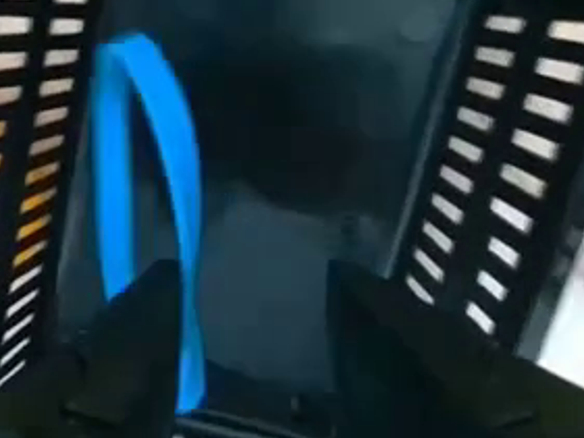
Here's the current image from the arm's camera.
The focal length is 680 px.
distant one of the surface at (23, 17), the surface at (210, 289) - The surface at (210, 289)
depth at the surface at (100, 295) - 17.5 cm
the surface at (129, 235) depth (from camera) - 16.4 cm
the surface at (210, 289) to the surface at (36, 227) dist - 4.8 cm
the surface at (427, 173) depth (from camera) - 16.5 cm
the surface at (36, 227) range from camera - 15.5 cm
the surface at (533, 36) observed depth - 13.5 cm
